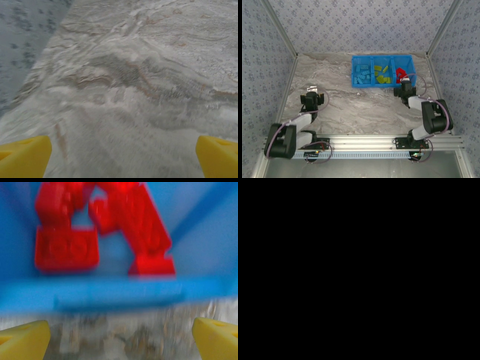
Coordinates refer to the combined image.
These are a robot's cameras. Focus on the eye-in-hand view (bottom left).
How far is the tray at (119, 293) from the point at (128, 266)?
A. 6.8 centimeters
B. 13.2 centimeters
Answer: A
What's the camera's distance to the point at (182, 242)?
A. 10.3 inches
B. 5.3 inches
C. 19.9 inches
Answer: B
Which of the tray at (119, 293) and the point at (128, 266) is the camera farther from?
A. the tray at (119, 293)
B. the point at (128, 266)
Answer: B
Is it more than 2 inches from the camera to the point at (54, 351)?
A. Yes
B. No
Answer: A
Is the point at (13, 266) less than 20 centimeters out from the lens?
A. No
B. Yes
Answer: B
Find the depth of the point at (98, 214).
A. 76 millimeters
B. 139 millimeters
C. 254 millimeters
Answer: B
